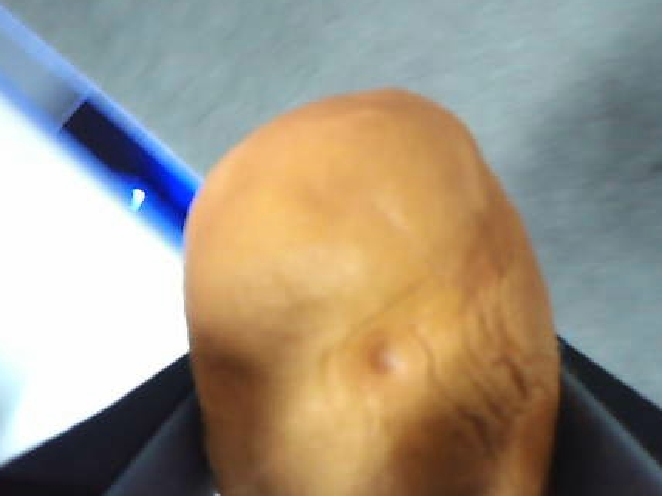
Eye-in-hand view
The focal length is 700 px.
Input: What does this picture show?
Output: It shows a close-up of a lumpy orange-brown object that looks like a potato, with dark gripper parts on either side, a grey surface behind it, and a bright white and blue area on the left.
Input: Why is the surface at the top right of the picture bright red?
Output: The surface at the top right is grey, not bright red.
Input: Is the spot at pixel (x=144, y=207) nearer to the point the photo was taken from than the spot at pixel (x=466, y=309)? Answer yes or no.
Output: No
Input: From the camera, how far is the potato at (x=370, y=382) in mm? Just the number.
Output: 87
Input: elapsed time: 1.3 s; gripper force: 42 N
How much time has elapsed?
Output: The elapsed time is 1.3 s.
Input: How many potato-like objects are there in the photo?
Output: Just one.
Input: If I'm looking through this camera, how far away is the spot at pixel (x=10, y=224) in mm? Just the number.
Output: 308
